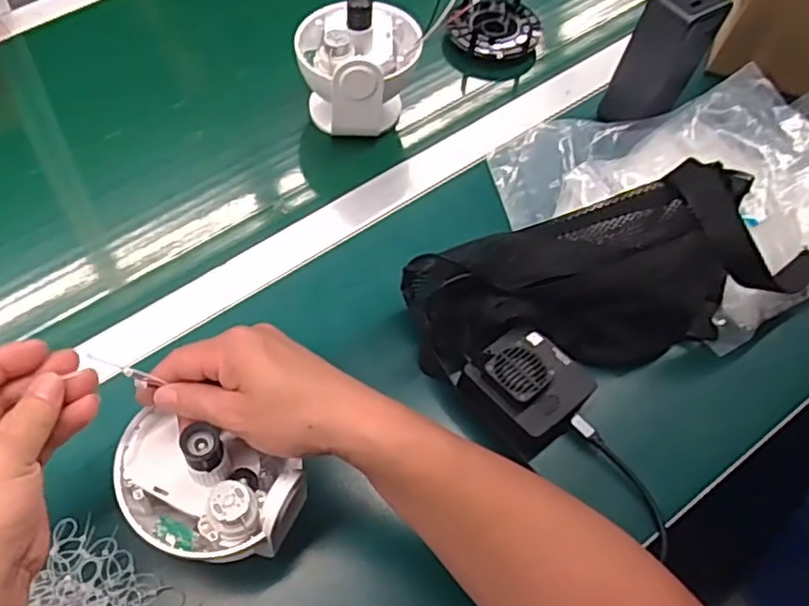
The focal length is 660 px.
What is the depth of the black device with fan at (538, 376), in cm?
50.3
